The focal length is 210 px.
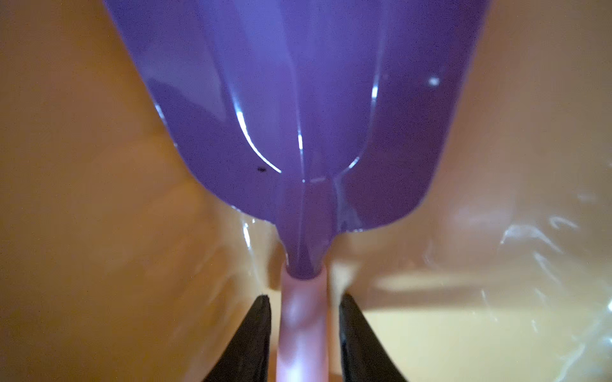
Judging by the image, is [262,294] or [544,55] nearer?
[544,55]

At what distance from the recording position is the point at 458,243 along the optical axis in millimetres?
73

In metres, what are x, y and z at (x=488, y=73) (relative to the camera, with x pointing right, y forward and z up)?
(0.046, 0.053, 0.026)

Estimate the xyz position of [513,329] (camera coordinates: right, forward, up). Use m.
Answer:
(0.082, 0.083, -0.052)

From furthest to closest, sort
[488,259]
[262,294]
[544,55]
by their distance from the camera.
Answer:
[262,294] > [488,259] > [544,55]

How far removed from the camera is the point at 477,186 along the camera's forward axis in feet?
0.209

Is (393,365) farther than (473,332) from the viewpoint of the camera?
No

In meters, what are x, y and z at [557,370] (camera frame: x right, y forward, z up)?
(0.104, 0.087, -0.069)

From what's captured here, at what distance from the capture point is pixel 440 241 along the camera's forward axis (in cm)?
7.4

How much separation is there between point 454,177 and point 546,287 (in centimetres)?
5.1

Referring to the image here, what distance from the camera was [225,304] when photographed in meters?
0.091

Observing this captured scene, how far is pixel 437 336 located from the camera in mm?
93

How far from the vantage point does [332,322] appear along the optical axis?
3.91 inches

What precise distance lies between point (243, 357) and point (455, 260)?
76 mm

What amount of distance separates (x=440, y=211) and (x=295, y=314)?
61 millimetres

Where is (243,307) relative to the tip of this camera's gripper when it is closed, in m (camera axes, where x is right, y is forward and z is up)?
(-0.028, 0.005, -0.002)

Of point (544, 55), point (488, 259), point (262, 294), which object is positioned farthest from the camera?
point (262, 294)

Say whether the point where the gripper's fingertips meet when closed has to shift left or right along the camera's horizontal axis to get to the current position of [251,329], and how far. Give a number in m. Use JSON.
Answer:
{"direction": "left", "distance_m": 0.018}

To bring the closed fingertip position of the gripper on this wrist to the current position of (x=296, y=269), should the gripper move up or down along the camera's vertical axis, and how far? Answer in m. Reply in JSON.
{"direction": "up", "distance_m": 0.021}

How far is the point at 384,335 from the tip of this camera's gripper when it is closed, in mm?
40

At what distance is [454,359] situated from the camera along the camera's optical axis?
0.317 ft

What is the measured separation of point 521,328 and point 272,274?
9.9 centimetres

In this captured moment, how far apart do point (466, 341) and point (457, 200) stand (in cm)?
6.5

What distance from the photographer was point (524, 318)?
0.262 ft

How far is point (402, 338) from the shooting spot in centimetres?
9.8
